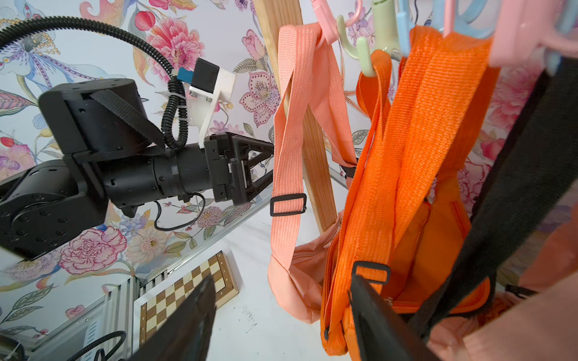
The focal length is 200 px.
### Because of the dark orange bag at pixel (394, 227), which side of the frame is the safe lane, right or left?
left

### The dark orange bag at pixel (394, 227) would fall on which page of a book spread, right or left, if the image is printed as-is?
right

